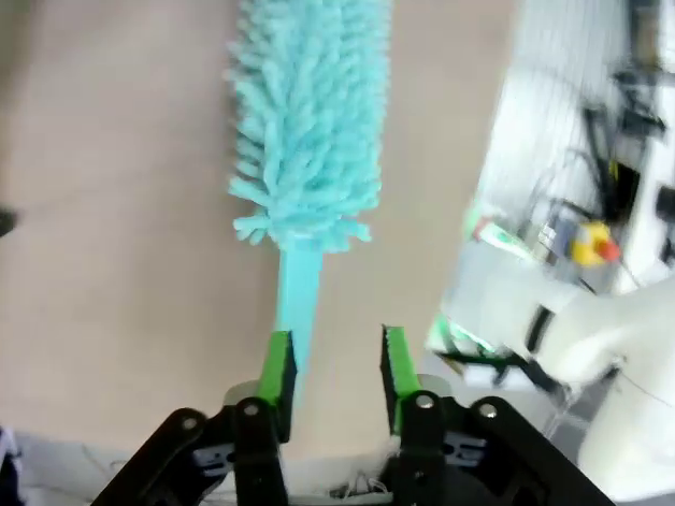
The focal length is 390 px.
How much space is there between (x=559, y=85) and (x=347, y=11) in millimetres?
520

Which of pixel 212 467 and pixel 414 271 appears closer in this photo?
pixel 212 467

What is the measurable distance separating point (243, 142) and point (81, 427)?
11.64 inches

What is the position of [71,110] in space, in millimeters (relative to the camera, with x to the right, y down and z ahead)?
(-185, -100, 215)

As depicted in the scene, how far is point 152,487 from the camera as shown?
0.236 ft

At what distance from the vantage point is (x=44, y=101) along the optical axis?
8.03 inches

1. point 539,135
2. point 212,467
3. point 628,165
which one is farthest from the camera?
point 628,165

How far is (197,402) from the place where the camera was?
1.057ft

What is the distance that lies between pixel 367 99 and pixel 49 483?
5.811 feet

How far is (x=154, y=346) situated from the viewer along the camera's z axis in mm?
292

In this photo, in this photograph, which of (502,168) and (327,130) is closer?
(327,130)

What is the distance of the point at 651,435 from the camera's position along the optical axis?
0.254 meters

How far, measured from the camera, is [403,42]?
0.974ft

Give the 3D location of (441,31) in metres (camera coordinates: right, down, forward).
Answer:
(0.093, -0.201, 0.306)

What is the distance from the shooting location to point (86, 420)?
0.930 ft

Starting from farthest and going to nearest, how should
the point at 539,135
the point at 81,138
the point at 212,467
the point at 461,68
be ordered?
the point at 539,135
the point at 461,68
the point at 81,138
the point at 212,467

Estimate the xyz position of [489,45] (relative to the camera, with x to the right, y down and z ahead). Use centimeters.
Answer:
(15.1, -20.7, 33.1)

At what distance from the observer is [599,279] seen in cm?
70.3

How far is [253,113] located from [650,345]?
39.8 cm

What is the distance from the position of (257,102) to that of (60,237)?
0.175 metres

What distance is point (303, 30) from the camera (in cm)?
23.4

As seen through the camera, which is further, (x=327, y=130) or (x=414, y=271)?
(x=414, y=271)

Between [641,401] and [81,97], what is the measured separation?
0.530 meters
